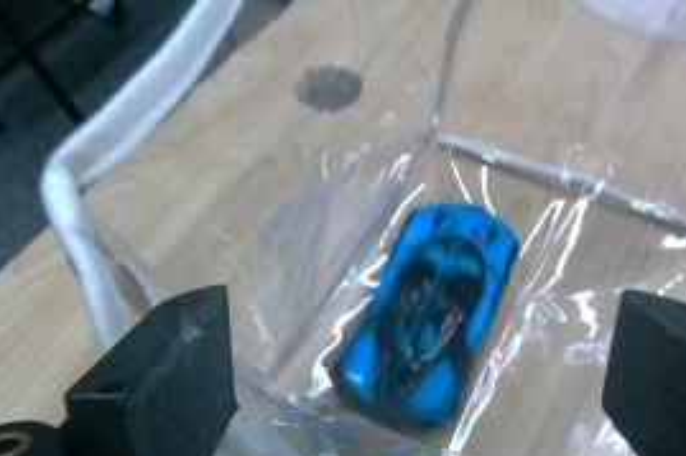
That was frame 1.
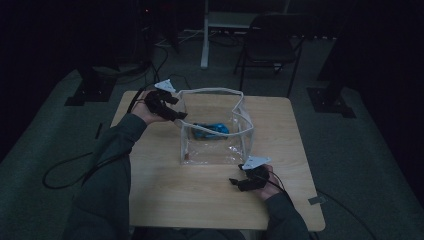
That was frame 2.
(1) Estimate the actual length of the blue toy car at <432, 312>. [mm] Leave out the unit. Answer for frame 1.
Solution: 126
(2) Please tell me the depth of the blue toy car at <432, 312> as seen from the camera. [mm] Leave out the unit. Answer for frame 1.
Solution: 282
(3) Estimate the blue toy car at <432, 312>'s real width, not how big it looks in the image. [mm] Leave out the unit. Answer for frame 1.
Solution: 61
